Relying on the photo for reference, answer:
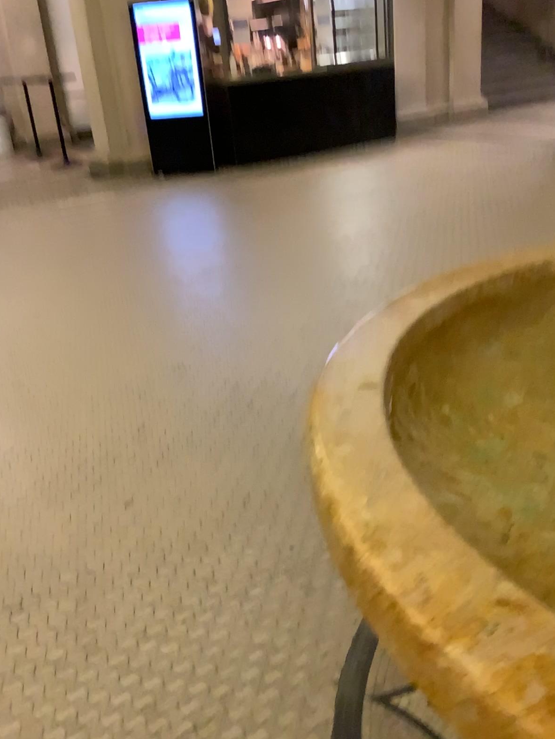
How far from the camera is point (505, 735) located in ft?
2.23

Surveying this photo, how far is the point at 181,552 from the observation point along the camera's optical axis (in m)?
2.20

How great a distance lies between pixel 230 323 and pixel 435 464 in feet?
8.60

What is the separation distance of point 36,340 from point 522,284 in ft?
9.08

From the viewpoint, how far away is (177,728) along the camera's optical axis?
64.4 inches

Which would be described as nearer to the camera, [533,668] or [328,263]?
[533,668]

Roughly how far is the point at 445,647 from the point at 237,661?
3.82 ft

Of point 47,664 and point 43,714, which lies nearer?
point 43,714

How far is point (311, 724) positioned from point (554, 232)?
3.62 meters

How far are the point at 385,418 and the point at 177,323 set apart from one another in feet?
8.68

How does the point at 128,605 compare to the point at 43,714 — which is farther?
the point at 128,605

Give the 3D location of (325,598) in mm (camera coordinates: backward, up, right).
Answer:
(-1982, -606, 128)

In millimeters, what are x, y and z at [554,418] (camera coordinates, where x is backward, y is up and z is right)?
(-1358, -90, 507)

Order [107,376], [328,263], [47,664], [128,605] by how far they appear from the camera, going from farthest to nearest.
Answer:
1. [328,263]
2. [107,376]
3. [128,605]
4. [47,664]

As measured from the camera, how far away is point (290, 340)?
3551mm

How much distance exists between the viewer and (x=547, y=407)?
139cm

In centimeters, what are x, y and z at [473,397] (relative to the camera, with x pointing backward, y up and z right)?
(-147, -5, 39)

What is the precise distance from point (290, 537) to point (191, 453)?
2.07 ft

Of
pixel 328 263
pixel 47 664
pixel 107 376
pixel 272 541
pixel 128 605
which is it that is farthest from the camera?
pixel 328 263

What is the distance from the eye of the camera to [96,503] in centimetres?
248

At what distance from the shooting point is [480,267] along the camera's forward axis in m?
1.80

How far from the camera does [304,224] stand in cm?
499

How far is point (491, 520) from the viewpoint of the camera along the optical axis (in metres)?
1.18
